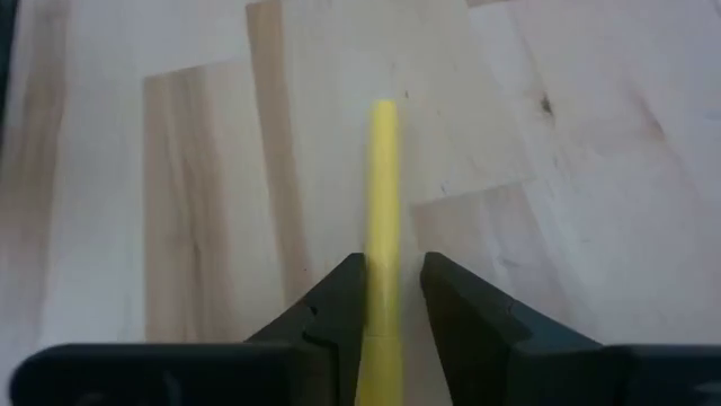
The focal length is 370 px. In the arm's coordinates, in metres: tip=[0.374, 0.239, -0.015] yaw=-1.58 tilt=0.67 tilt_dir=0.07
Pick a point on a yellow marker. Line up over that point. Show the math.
Yellow marker: at (383, 197)
Spot straight below the gripper: (398, 267)
Error right in the picture: about -0.004 m
Error up in the picture: about 0.022 m
Picture right, in the arm's axes = (cos(yaw), sin(yaw)) = (cos(-1.58), sin(-1.58)) = (-0.009, -1.000)
Picture up, in the arm's axes = (-sin(yaw), cos(yaw)) = (1.000, -0.009)
Move = error right * picture right + error up * picture up = -0.004 * (-0.009, -1.000) + 0.022 * (1.000, -0.009) = (0.022, 0.004) m
Goal = tip + move = (0.374, 0.239) + (0.022, 0.004) = (0.396, 0.243) m
Distance to move = sqrt(0.022^2 + 0.004^2) = 0.022 m
Lined up before the move (within 0.02 m)? 0.022 >= 0.02, so no
